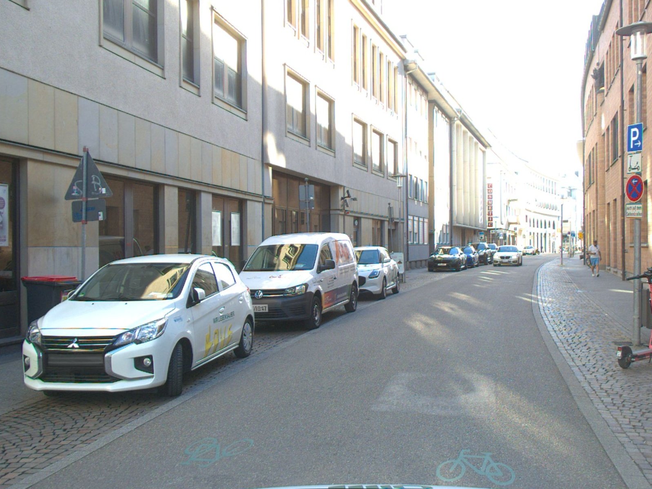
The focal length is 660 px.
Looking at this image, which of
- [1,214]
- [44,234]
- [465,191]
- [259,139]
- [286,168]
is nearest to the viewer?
[1,214]

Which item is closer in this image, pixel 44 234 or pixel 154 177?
pixel 44 234

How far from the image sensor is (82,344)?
6.67 metres

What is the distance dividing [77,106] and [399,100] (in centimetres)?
2824

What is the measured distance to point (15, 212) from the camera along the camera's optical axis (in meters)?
9.86

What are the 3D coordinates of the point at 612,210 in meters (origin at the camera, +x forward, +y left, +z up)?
(32.27, -14.25, 1.63)

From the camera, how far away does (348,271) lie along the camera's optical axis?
1485cm

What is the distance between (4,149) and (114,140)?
2.92 m

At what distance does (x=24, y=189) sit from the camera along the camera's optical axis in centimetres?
1004

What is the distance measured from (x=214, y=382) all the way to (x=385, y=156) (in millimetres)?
27796

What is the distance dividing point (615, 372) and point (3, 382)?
292 inches

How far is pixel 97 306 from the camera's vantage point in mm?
7386

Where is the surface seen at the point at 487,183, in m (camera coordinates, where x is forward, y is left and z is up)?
(74.16, -18.34, 6.62)

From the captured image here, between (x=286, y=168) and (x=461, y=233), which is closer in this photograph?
(x=286, y=168)

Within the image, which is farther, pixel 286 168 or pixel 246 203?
pixel 286 168

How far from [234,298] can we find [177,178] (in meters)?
6.22

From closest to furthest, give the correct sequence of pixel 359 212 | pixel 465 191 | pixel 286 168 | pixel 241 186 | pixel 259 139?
pixel 241 186 → pixel 259 139 → pixel 286 168 → pixel 359 212 → pixel 465 191

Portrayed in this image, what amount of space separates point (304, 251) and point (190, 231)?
2909 millimetres

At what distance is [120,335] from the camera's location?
6751 mm

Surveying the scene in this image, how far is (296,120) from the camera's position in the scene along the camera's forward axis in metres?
22.9

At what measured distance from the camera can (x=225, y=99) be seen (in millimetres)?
17441

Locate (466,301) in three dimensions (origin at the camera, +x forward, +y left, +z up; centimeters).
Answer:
(1688, -362, -140)

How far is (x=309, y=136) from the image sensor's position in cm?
2380
